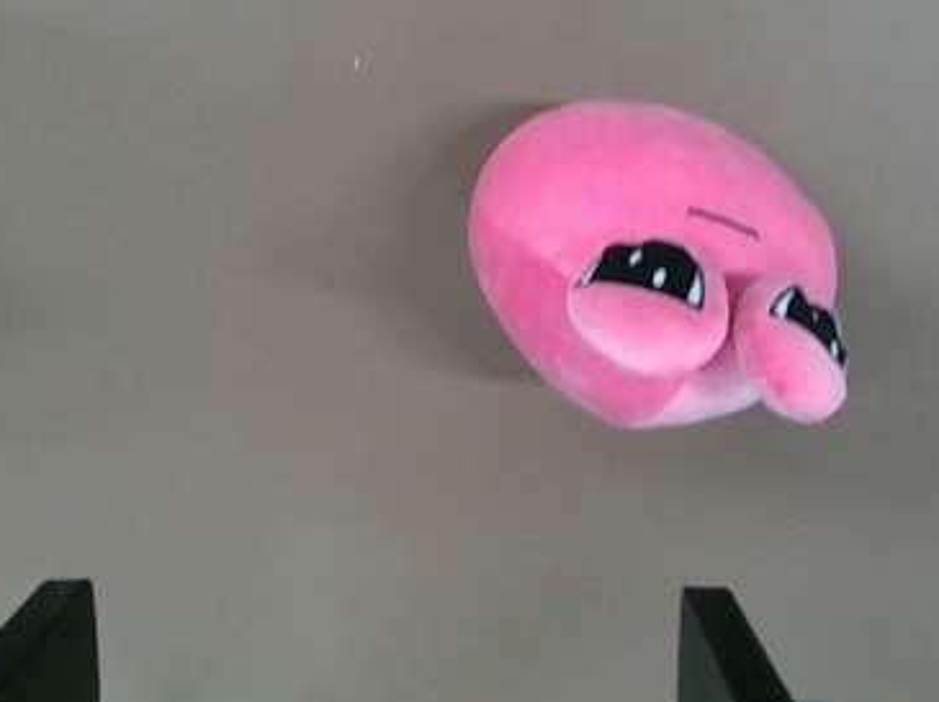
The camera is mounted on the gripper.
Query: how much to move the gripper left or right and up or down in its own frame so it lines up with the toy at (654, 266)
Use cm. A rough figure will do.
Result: right: 9cm / up: 3cm
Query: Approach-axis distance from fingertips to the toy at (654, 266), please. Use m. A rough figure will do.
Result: 0.24m
